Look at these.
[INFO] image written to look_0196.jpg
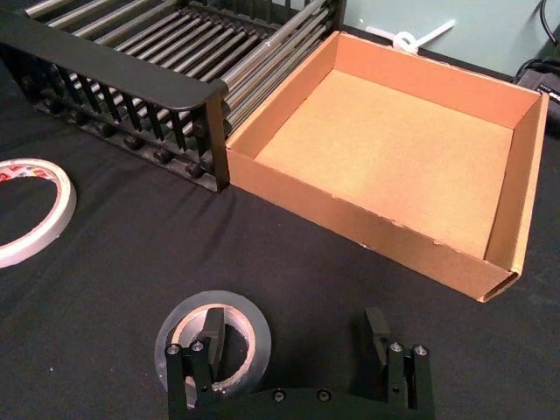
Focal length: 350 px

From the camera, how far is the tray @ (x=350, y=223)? 22.9 cm
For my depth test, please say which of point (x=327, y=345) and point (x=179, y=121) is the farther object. point (x=179, y=121)
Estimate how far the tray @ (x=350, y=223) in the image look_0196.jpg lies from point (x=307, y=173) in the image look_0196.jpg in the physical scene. 6.9 cm
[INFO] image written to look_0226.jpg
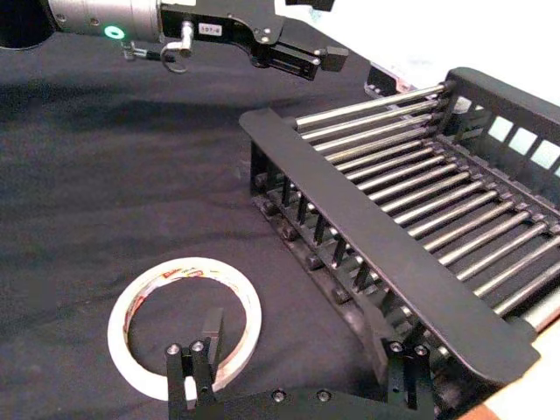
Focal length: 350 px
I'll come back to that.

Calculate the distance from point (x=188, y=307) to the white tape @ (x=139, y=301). 3.3 cm
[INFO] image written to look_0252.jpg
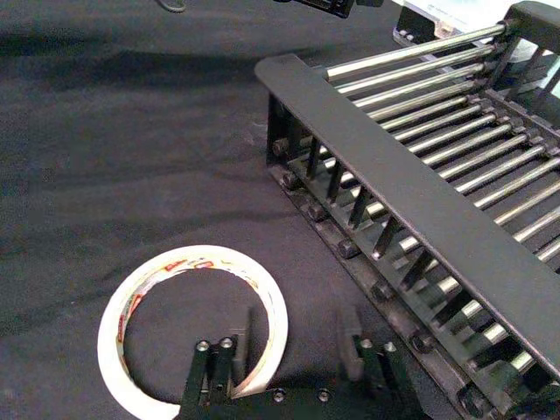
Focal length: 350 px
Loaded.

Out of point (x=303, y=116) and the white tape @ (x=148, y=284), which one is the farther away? the white tape @ (x=148, y=284)
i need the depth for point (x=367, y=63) 22.2 cm
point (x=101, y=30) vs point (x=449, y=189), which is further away point (x=101, y=30)
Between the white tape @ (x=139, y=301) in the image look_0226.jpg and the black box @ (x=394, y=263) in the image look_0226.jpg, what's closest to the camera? the black box
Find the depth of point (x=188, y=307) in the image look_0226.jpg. 23.0 cm
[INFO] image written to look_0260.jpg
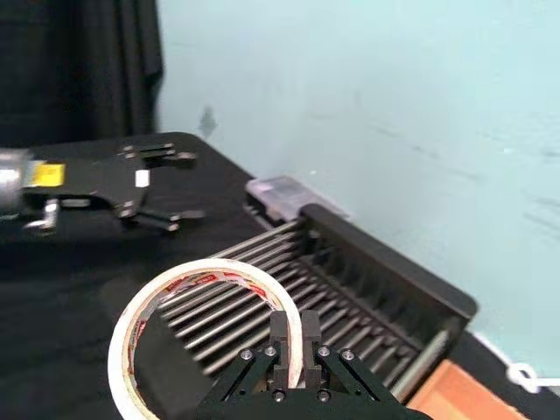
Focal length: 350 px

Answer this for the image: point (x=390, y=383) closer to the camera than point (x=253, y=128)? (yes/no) yes
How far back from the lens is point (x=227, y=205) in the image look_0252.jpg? 23.6 cm
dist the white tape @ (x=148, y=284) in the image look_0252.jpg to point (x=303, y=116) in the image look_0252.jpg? 12.4 cm
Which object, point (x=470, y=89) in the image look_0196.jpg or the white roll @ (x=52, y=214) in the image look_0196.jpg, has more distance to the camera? point (x=470, y=89) in the image look_0196.jpg
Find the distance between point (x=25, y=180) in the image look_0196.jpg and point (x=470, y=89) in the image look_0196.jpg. 38.8 cm
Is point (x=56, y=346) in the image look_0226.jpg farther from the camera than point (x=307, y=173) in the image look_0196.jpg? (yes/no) no
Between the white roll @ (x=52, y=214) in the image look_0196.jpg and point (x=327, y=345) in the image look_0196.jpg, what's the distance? 20.3 cm
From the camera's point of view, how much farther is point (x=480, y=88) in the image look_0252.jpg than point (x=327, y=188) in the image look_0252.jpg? 9.4 cm
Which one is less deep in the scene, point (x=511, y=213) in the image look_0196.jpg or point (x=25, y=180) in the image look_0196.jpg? point (x=511, y=213) in the image look_0196.jpg
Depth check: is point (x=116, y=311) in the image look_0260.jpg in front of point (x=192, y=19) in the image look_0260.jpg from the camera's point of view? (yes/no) yes
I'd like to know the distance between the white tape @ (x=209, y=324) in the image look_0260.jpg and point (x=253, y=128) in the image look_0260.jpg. 41.5 cm
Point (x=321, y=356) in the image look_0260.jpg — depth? 15.1 cm
